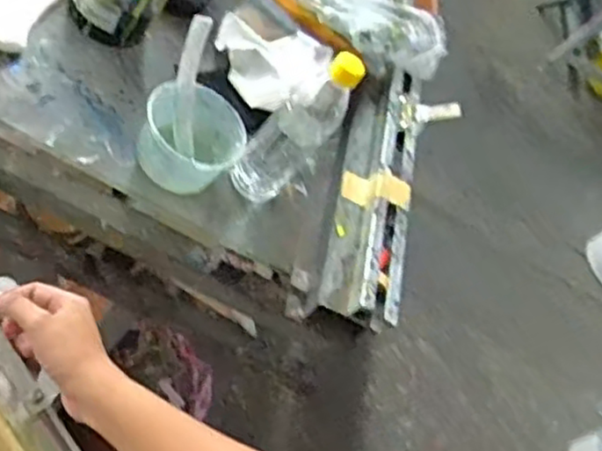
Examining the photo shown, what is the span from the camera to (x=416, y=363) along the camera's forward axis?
2.107 metres

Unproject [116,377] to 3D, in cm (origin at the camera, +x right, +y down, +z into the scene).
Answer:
(-14.2, 11.7, 52.6)

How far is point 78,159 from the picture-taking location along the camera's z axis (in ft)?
2.457

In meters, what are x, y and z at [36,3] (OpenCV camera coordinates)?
(-0.316, -0.267, 0.809)

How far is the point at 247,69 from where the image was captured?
95.2cm

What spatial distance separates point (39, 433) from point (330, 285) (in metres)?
0.382

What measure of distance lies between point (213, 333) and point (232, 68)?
0.359 m

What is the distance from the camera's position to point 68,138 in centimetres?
75.6

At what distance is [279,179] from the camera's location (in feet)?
2.805

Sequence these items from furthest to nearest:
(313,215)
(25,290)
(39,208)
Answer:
(313,215), (39,208), (25,290)

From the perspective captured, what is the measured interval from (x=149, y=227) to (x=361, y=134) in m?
0.384

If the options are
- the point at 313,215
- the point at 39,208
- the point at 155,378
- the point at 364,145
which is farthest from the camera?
the point at 155,378

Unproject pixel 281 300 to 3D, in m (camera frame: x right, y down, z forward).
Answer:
(-0.025, 0.091, 0.861)

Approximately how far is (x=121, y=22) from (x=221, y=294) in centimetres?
35.1

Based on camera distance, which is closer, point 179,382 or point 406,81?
point 406,81

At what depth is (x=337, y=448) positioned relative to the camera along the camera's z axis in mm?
1841

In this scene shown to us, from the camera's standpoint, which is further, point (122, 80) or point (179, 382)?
point (179, 382)

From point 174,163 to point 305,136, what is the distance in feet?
0.512

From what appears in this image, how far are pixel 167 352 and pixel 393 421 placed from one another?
814mm

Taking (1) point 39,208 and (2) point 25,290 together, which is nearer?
(2) point 25,290

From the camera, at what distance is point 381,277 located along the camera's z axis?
868 mm

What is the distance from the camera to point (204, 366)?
1379 mm

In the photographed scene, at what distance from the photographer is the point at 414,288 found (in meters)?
2.183
